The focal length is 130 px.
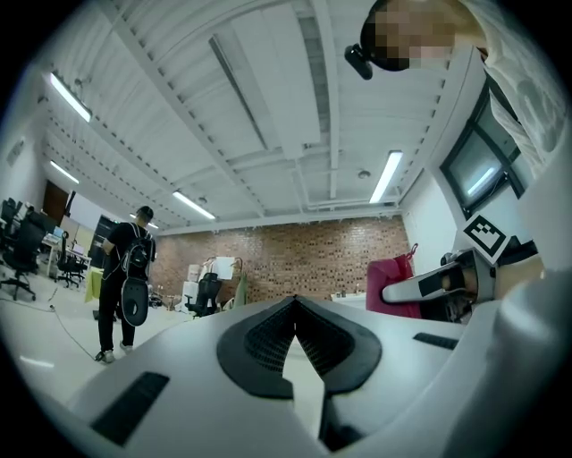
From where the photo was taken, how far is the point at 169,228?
14.715 ft

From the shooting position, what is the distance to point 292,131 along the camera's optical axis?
133.7 centimetres

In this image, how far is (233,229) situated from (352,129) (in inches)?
139.50

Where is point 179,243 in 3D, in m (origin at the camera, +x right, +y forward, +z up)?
(-4.002, 4.030, -0.522)

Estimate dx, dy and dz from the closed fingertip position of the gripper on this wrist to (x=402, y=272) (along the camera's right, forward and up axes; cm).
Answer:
(15.5, 5.0, -1.0)

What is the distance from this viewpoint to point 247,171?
233.6 cm

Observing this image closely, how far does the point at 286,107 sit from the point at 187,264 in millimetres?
4697

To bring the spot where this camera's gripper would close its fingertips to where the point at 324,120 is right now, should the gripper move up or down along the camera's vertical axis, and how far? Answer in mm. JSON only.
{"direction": "up", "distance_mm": 1476}

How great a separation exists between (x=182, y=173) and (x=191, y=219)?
245.1 centimetres

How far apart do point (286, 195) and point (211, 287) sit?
247.3cm

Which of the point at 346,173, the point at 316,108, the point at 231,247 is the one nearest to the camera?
the point at 316,108

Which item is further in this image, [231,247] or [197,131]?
[231,247]

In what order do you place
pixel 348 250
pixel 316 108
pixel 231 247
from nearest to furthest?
pixel 316 108 → pixel 348 250 → pixel 231 247

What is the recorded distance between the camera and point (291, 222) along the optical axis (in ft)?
10.751

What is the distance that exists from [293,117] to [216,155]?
1395mm

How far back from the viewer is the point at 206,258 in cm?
348.3

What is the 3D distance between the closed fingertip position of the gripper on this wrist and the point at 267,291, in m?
3.020

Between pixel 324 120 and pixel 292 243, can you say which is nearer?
pixel 324 120

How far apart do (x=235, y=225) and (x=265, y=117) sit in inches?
117.56

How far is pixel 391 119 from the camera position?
4.169ft

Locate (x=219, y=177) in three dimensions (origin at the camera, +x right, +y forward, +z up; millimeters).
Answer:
(-1438, 2439, 1039)

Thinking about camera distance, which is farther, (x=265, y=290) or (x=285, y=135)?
(x=265, y=290)

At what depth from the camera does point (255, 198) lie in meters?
3.098

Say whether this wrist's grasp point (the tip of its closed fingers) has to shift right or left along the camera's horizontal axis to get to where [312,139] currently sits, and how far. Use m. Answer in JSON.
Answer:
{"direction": "right", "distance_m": 0.242}

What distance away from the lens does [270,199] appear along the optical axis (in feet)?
10.350

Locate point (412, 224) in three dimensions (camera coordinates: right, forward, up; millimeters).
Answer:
(2545, 2283, 89)

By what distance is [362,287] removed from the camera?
237.5cm
